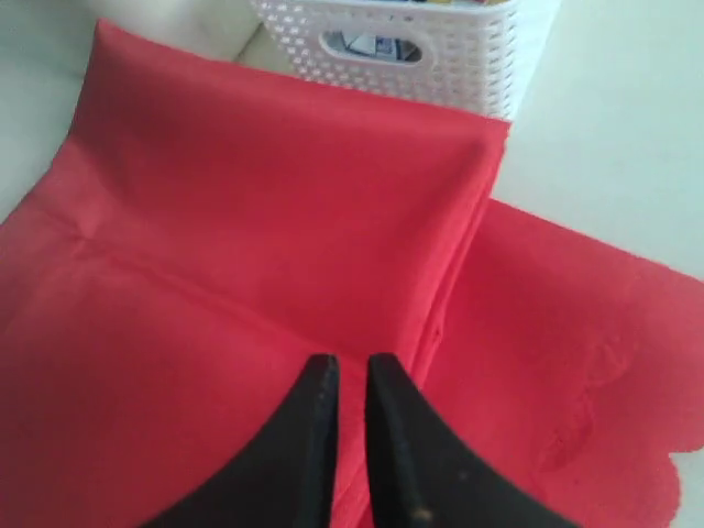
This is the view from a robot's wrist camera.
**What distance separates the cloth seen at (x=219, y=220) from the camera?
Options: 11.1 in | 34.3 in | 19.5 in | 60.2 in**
11.1 in

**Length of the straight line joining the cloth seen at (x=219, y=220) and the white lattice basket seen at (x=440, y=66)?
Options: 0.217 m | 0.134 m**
0.134 m

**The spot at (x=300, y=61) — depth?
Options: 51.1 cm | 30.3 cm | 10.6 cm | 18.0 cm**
30.3 cm

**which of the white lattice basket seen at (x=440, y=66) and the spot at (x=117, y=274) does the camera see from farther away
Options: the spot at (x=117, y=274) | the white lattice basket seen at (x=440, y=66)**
the spot at (x=117, y=274)

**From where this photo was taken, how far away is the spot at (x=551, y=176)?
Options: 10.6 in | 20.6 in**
10.6 in

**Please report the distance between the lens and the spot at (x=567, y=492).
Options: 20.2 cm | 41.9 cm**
20.2 cm

